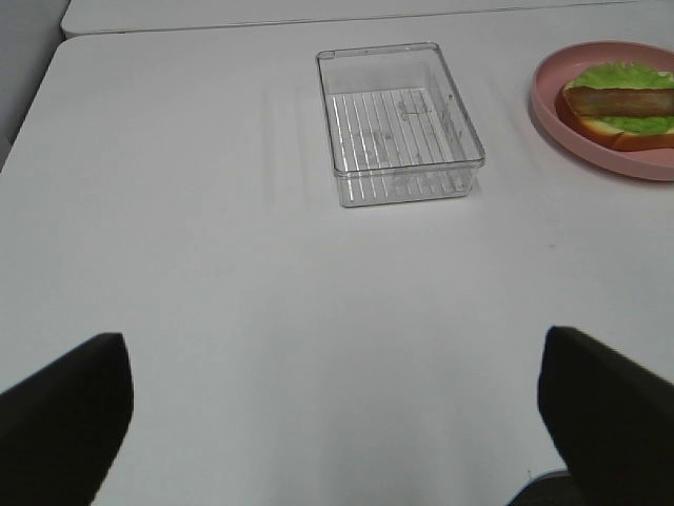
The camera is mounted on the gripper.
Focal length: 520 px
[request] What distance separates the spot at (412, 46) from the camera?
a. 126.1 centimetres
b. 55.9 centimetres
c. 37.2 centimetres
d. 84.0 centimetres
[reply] b
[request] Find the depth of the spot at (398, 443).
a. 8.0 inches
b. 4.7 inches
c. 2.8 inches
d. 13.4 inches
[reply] d
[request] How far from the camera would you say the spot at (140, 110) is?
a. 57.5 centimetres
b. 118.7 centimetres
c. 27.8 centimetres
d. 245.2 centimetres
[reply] a
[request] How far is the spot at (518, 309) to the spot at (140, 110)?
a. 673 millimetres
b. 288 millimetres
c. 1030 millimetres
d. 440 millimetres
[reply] d
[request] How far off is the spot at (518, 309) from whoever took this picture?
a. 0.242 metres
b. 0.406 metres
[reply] b
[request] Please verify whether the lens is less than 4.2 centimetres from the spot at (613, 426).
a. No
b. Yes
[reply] a
